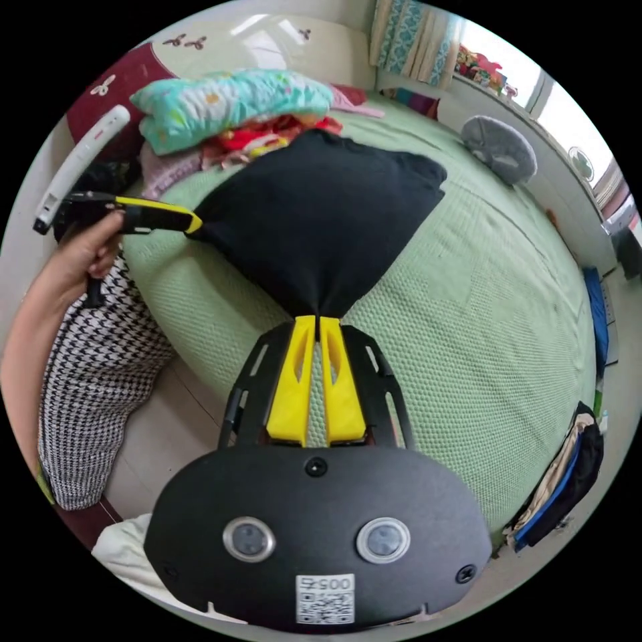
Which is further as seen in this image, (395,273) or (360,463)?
(395,273)

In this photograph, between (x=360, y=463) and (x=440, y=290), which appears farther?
(x=440, y=290)

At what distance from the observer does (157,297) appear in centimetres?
22.4

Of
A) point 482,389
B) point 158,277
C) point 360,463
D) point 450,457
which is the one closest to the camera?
point 360,463

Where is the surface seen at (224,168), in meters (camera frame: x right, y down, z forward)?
(-0.205, -0.324, 0.276)

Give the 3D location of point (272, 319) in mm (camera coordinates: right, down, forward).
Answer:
(-58, -5, 212)

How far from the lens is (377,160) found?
0.252 m

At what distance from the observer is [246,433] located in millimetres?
57

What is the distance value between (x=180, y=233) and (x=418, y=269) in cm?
37.1

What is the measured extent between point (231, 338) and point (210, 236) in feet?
0.445

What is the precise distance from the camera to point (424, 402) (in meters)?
0.187

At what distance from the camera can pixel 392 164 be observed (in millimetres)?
257

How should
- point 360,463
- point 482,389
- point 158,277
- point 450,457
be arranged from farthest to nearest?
point 158,277, point 482,389, point 450,457, point 360,463

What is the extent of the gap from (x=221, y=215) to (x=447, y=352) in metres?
0.348

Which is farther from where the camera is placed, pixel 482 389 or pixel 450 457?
pixel 482 389

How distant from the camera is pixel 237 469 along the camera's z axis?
0.139 feet

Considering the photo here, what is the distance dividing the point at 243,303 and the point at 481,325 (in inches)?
13.00

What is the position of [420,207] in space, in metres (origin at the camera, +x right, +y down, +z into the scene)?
(0.160, -0.188, 0.244)

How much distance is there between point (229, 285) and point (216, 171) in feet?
0.960

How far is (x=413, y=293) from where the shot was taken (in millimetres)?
223

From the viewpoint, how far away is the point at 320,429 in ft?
0.598

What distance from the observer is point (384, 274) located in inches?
8.92

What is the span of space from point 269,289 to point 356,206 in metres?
0.156
